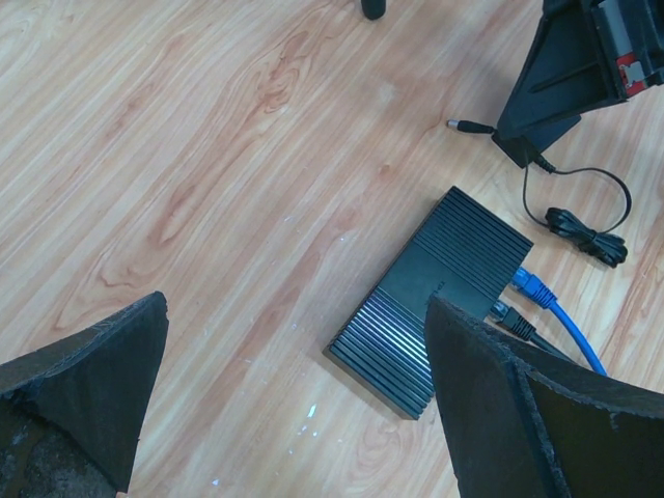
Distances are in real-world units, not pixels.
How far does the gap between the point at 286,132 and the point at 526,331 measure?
21.4 centimetres

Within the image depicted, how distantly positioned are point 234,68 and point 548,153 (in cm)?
25.0

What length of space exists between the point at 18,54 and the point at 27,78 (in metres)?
0.023

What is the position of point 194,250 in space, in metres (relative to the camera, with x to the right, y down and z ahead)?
(-0.093, 0.001, 0.297)

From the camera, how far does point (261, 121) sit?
1.092 feet

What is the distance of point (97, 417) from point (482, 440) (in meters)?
0.087

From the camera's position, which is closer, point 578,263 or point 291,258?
point 291,258

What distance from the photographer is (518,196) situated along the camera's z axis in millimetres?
342

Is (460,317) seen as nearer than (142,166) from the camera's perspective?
Yes

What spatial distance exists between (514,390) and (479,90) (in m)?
0.326

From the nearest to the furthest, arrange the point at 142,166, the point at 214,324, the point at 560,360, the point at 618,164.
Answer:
the point at 560,360, the point at 214,324, the point at 142,166, the point at 618,164

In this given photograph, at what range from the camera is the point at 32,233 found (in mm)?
285

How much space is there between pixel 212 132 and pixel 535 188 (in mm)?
245

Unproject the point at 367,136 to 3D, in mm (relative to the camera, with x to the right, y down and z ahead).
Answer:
(26, -85, 341)

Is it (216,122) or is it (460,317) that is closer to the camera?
(460,317)

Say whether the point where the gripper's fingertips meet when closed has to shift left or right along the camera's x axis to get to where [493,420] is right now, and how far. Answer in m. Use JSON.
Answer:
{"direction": "right", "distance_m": 0.048}

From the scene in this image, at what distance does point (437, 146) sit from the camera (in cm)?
34.6

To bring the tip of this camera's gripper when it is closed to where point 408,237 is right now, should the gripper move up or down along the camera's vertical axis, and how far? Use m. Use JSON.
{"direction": "up", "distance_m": 0.027}

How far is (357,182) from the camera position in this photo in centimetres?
32.8

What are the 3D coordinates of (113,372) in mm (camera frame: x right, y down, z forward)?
(-51, 29, 101)

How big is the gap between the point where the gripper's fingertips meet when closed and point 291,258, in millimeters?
157

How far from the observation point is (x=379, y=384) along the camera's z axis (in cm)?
26.2

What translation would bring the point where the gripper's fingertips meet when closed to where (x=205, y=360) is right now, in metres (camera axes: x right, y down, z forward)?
(-0.067, 0.052, 0.129)

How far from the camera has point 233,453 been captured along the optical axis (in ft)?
0.868

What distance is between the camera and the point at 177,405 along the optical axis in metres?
0.268

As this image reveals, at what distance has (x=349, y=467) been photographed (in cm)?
27.1

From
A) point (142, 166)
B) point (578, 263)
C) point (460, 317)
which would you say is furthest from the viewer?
point (578, 263)
